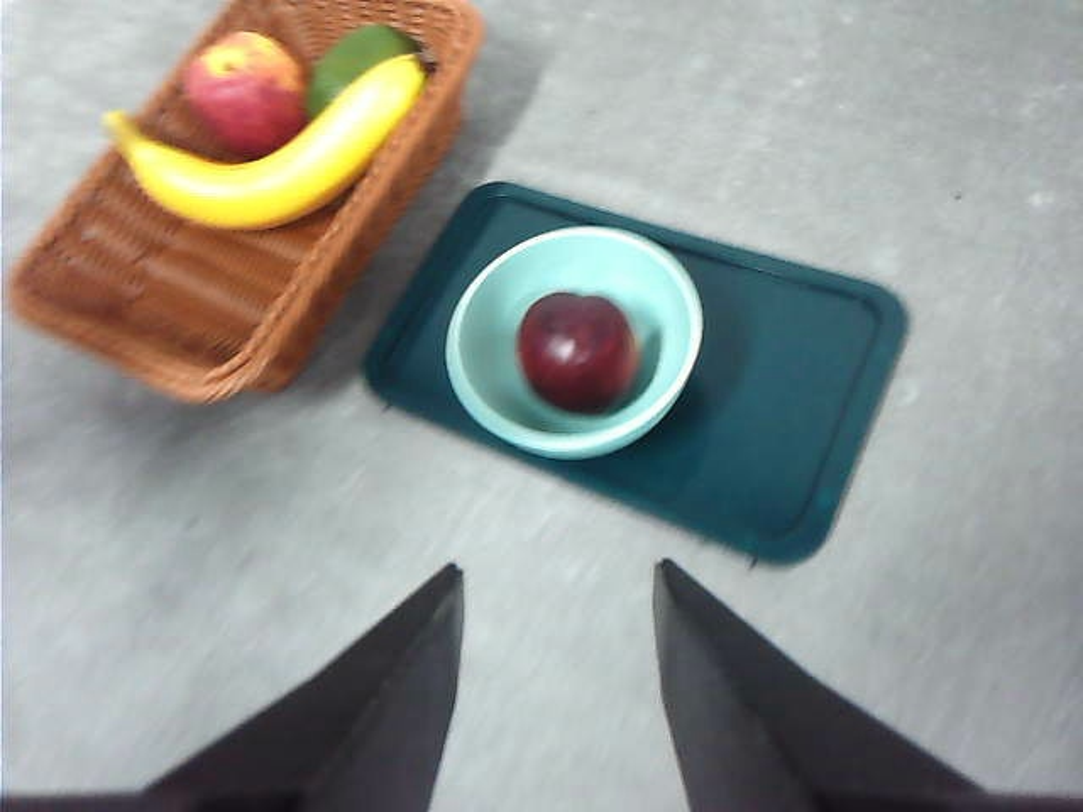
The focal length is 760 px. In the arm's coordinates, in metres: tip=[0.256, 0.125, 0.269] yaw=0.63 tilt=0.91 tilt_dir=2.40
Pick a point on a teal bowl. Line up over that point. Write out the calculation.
Teal bowl: pixel (483, 381)
Spot straight below the gripper: (688, 747)
Offset right in the image ≈ -0.083 m
Offset up in the image ≈ 0.159 m
Image right, in the arm's axes = (cos(yaw), sin(yaw)) = (cos(0.63), sin(0.63)) = (0.808, 0.589)
Image up, in the arm's axes = (-sin(yaw), cos(yaw)) = (-0.589, 0.808)
Move = offset right * image right + offset up * image up = -0.083 * (0.808, 0.589) + 0.159 * (-0.589, 0.808) = (-0.161, 0.080) m
Target = tip + move = (0.256, 0.125) + (-0.161, 0.080) = (0.095, 0.205) m
Distance to move = sqrt((-0.161)^2 + 0.080^2) = 0.180 m
Lined up to begin with (within 0.02 m)? 0.180 >= 0.02, so no
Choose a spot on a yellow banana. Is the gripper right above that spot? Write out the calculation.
Yellow banana: pixel (273, 170)
Spot straight below the gripper: (688, 747)
Offset right in the image ≈ -0.213 m
Offset up in the image ≈ 0.307 m
Image right, in the arm's axes = (cos(yaw), sin(yaw)) = (cos(0.63), sin(0.63)) = (0.808, 0.589)
Image up, in the arm's axes = (-sin(yaw), cos(yaw)) = (-0.589, 0.808)
Move = offset right * image right + offset up * image up = -0.213 * (0.808, 0.589) + 0.307 * (-0.589, 0.808) = (-0.353, 0.123) m
Target = tip + move = (0.256, 0.125) + (-0.353, 0.123) = (-0.097, 0.248) m
Distance to move = sqrt((-0.353)^2 + 0.123^2) = 0.374 m
Lined up (within 0.02 m)? 0.374 >= 0.02, so no
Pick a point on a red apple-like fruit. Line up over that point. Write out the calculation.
Red apple-like fruit: pixel (246, 88)
Spot straight below the gripper: (688, 747)
Offset right in the image ≈ -0.227 m
Offset up in the image ≈ 0.355 m
Image right, in the arm's axes = (cos(yaw), sin(yaw)) = (cos(0.63), sin(0.63)) = (0.808, 0.589)
Image up, in the arm's axes = (-sin(yaw), cos(yaw)) = (-0.589, 0.808)
Move = offset right * image right + offset up * image up = -0.227 * (0.808, 0.589) + 0.355 * (-0.589, 0.808) = (-0.393, 0.153) m
Target = tip + move = (0.256, 0.125) + (-0.393, 0.153) = (-0.137, 0.278) m
Distance to move = sqrt((-0.393)^2 + 0.153^2) = 0.422 m
Lined up to begin with (within 0.02 m)? 0.422 >= 0.02, so no
